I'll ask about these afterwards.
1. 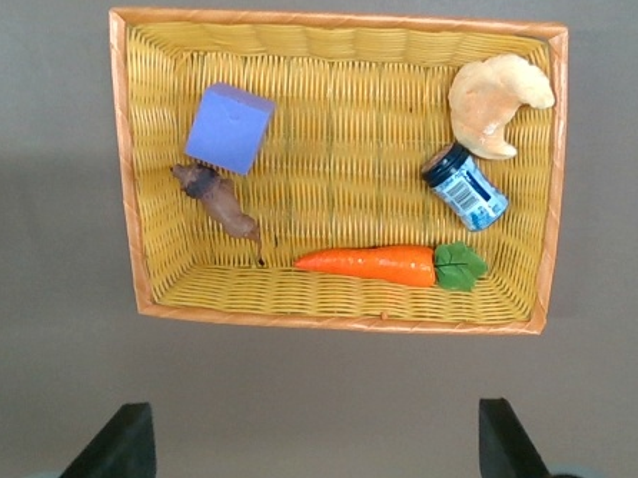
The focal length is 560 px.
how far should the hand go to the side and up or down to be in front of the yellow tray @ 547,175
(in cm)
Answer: Right by 18.9 centimetres; up by 4.9 centimetres.
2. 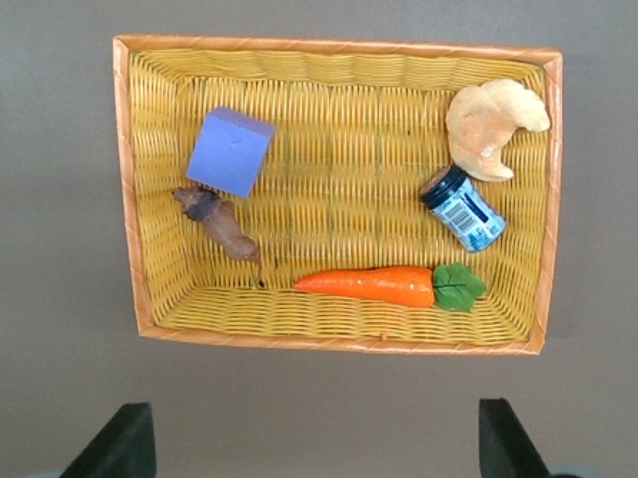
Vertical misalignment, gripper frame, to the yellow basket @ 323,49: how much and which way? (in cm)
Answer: Up by 15.8 centimetres.
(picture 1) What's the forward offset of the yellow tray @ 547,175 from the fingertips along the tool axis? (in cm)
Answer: 34.6 centimetres.
